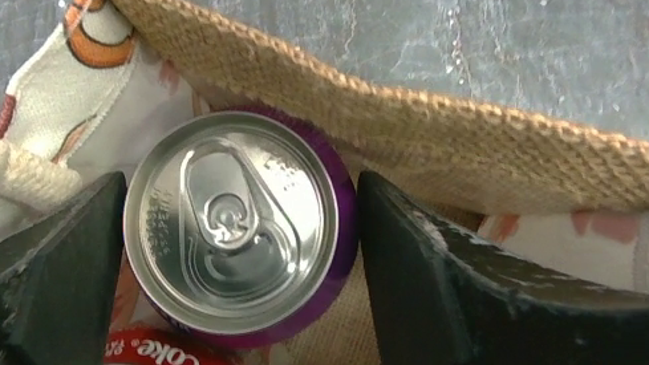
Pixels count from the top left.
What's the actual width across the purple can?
5.6 centimeters
